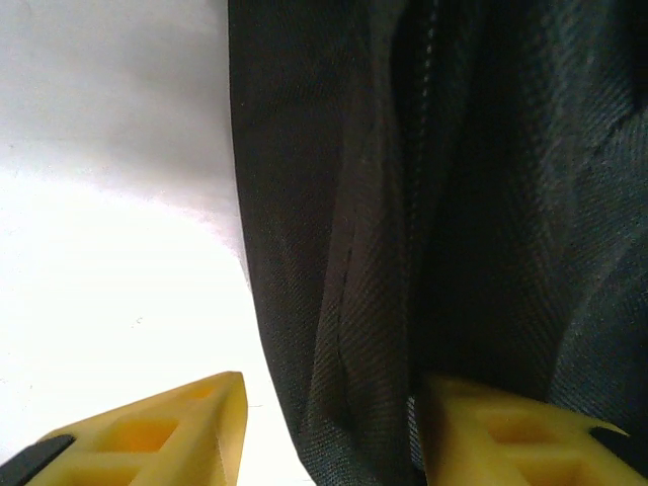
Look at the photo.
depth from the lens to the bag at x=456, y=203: 71 millimeters
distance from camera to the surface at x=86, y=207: 138 millimeters
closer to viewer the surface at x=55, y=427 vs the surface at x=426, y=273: the surface at x=426, y=273
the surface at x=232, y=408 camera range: 82 millimeters
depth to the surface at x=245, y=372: 186 millimeters
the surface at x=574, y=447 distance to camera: 59 millimeters
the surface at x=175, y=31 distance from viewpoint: 127 millimeters
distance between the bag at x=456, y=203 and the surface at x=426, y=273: 15 millimeters
